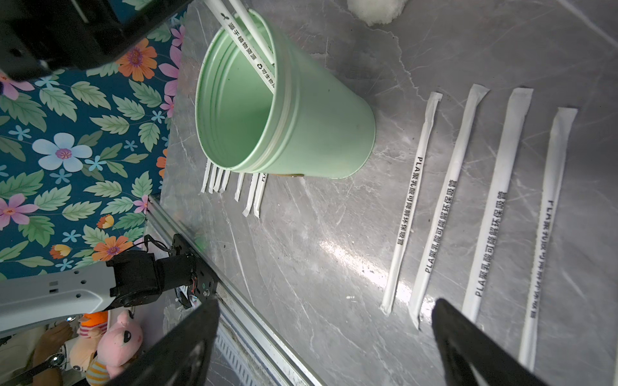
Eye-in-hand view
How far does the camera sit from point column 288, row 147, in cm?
16 cm or so.
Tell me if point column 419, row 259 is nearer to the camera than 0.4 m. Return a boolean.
true
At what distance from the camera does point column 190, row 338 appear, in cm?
Its depth is about 8 cm.
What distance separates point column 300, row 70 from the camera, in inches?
Point column 300, row 70 sits about 6 in away.
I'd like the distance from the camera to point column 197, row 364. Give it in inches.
Its depth is about 3 in.
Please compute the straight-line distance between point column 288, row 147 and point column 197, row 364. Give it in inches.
Best guess: 5 in.
